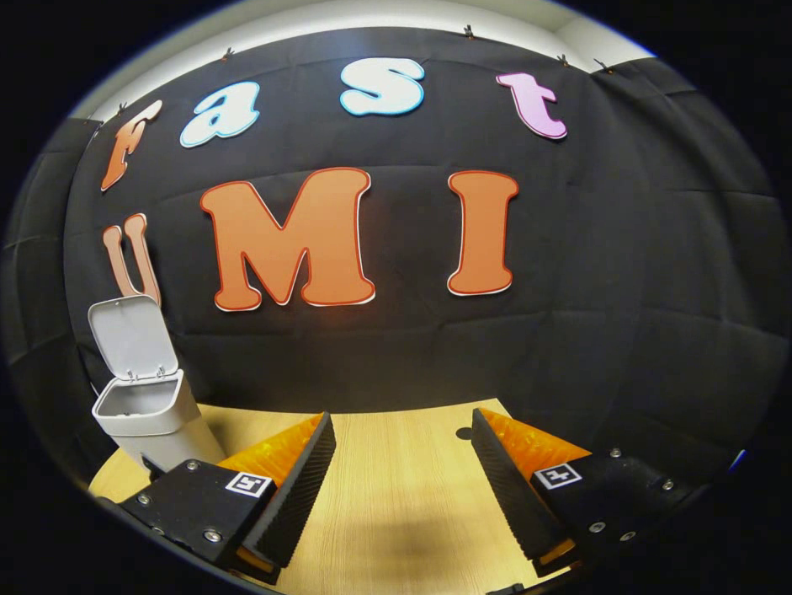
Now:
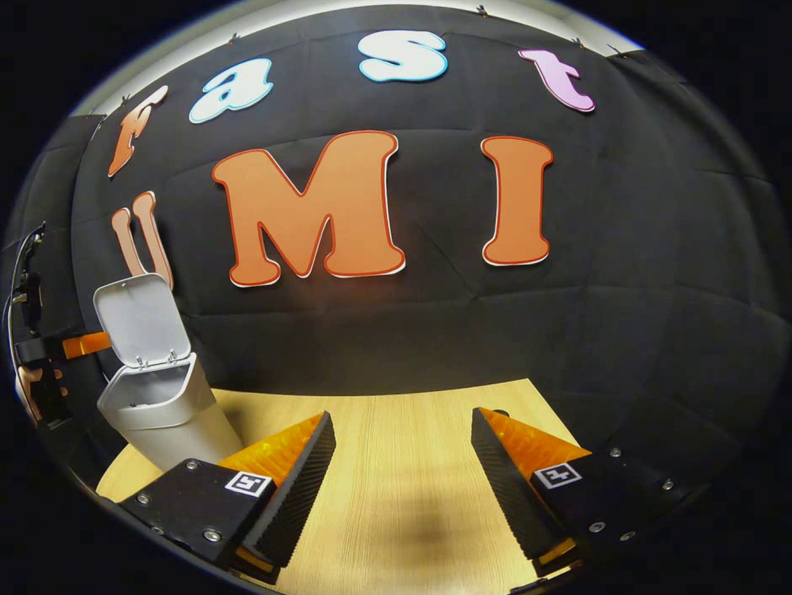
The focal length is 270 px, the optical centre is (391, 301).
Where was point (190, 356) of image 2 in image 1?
[178, 372]
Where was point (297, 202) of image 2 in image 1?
[277, 235]
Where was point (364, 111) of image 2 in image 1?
[342, 146]
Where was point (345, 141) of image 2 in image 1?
[322, 177]
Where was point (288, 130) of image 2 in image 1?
[271, 162]
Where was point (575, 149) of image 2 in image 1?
[542, 178]
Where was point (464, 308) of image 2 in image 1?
[430, 333]
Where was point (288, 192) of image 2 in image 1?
[269, 225]
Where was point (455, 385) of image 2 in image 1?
[426, 405]
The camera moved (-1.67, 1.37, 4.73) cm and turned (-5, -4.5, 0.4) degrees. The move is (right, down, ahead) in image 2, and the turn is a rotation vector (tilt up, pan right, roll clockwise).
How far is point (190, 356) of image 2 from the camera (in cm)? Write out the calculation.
Same point in image 1: (178, 372)
Lens distortion: too large to triangulate
Depth ~ 38.7 cm
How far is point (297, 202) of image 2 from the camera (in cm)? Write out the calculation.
Same point in image 1: (277, 235)
Lens distortion: too large to triangulate
Depth ~ 43.6 cm
